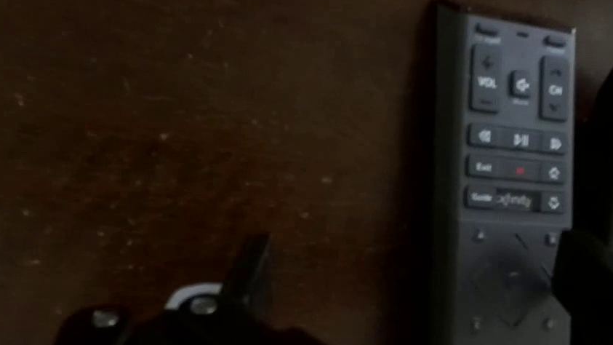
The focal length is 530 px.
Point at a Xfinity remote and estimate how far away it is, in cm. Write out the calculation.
Pixel: (505, 61)
Edge pixels: (435, 185), (571, 188)
Size in pixels = √((571 − 435)² + (188 − 185)²) = 136 px
Real size ≈ 4.3 cm
Distance from the camera = focal length × real size ÷ size in pixels = 530 × 4.3 ÷ 136 = 16.8 cm
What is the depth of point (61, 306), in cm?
14.4
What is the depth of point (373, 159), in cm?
16.8
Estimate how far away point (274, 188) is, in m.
0.16
